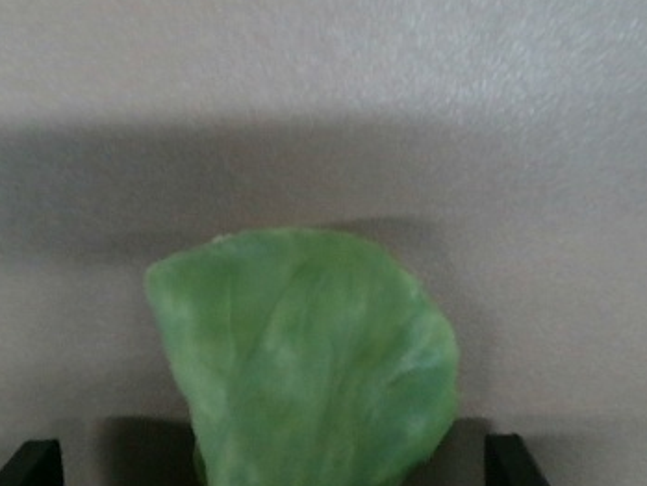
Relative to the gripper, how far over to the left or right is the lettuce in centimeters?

It comes to 0.9 centimeters to the right.

